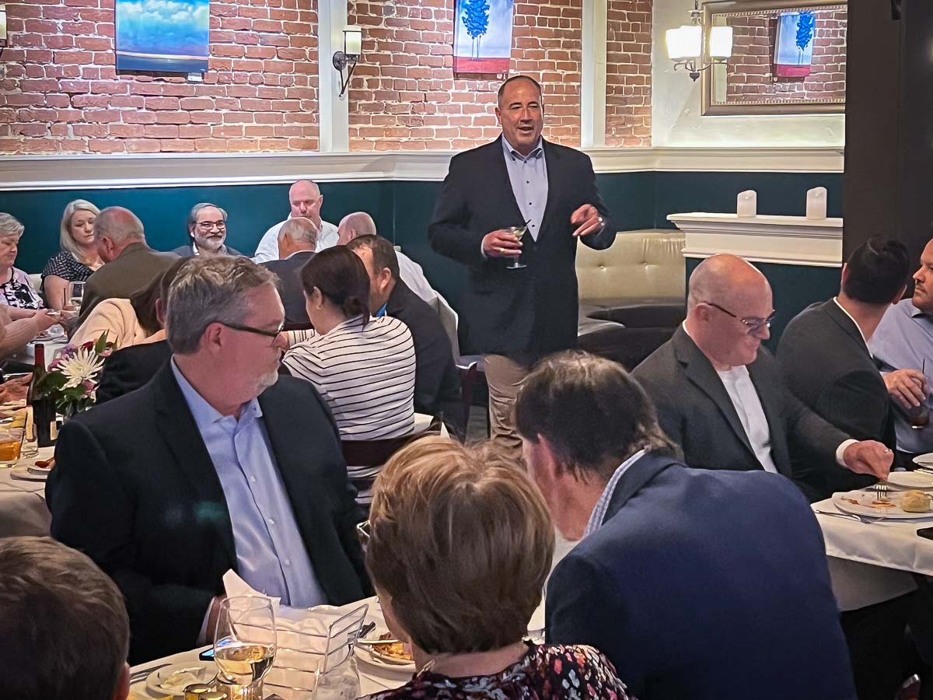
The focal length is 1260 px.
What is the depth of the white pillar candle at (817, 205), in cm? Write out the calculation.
Edges: (817, 186), (816, 220)
Actual size ≈ 16.2 cm
Size in pixels = √((817 − 816)² + (220 − 186)²) = 34 px
Distance from the camera = focal length × actual size / size in pixels = 1260 × 16.2 / 34 = 600.4 cm
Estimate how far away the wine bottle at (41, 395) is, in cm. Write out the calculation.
Edges: (34, 345), (50, 446)
Actual size ≈ 30.1 cm
Size in pixels = √((50 − 34)² + (446 − 345)²) = 102 px
Distance from the camera = focal length × actual size / size in pixels = 1260 × 30.1 / 102 = 371.8 cm
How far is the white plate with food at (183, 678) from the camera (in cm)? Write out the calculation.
Edges: (145, 682), (215, 676)
Actual size ≈ 11.2 cm
Size in pixels = √((215 − 145)² + (682 − 676)²) = 70 px
Distance from the camera = focal length × actual size / size in pixels = 1260 × 11.2 / 70 = 201.6 cm
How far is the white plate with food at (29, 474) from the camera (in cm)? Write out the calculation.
Edges: (10, 471), (47, 477)
Actual size ≈ 10.3 cm
Size in pixels = √((47 − 10)² + (477 − 471)²) = 37 px
Distance from the camera = focal length × actual size / size in pixels = 1260 × 10.3 / 37 = 350.8 cm
